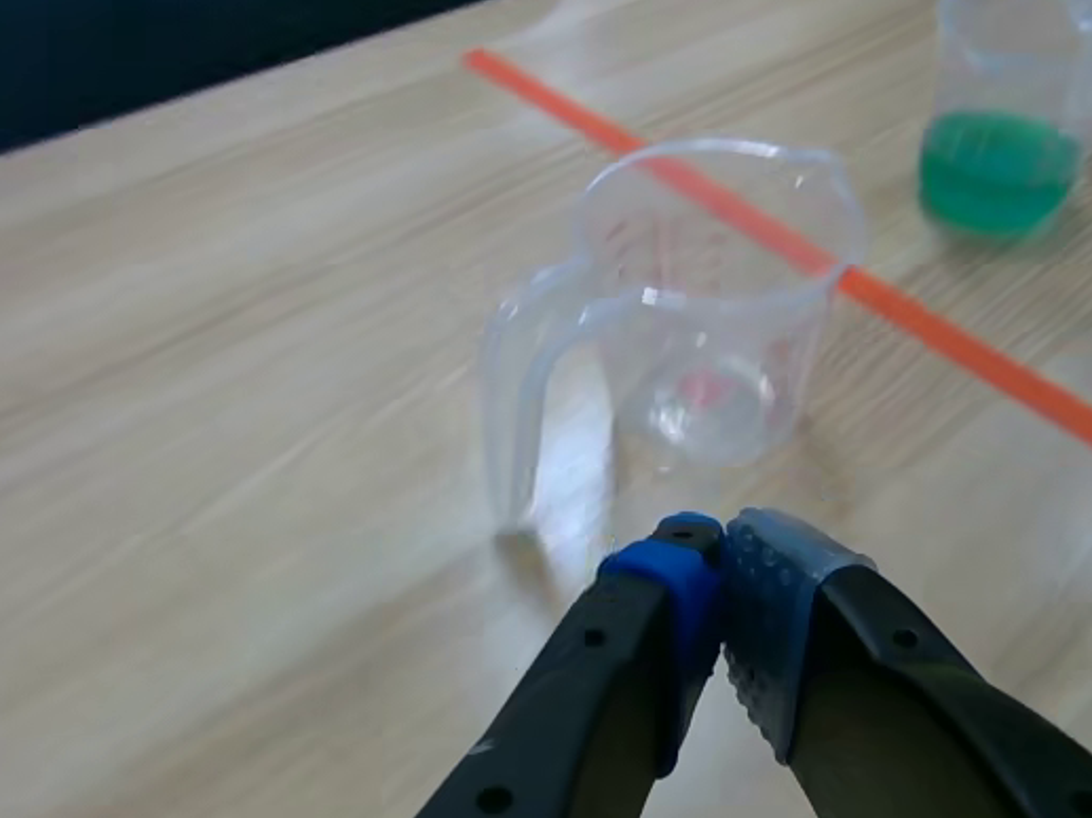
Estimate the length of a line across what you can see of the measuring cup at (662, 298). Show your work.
Actual span ≈ 11.2 cm
Opposite edges: (626, 157), (704, 462)
Span in pixels = √((704 − 626)² + (462 − 157)²) = 315 px
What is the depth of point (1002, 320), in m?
0.368
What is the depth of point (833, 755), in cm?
10.1
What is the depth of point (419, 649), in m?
0.263
